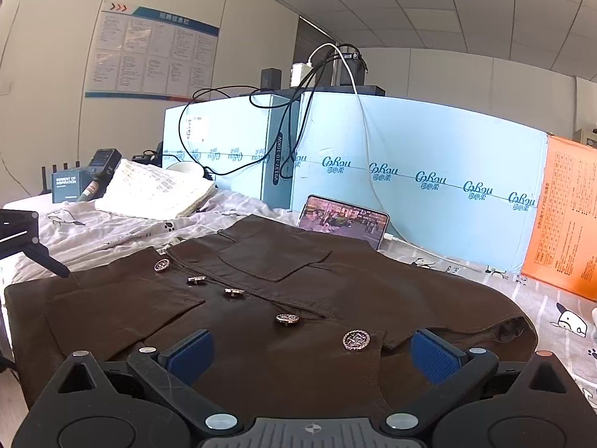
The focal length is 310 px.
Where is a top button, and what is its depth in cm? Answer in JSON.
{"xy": [356, 340], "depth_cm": 22.9}
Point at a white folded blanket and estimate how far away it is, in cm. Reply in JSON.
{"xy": [156, 191], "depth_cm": 61.2}
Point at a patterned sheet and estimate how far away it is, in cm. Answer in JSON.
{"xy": [568, 314], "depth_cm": 30.5}
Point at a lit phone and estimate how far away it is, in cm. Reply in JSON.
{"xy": [344, 224], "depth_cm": 54.4}
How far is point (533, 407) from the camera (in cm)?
4.9
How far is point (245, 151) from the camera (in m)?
0.66
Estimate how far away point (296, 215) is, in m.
0.60
